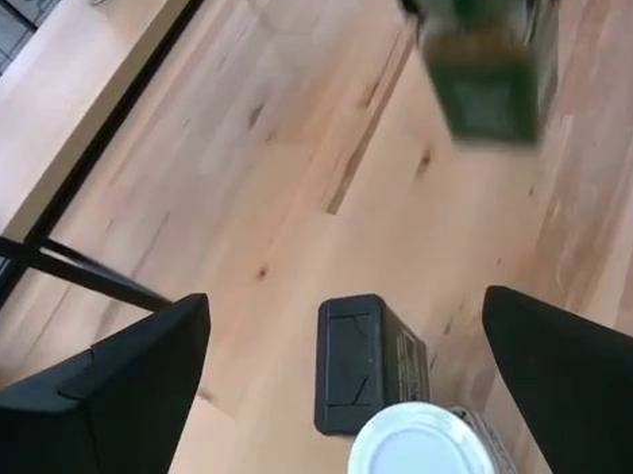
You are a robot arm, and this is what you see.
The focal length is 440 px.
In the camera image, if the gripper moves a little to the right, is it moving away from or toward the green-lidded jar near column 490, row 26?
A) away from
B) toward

B)

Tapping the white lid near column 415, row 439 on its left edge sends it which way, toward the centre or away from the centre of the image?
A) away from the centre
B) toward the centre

A)

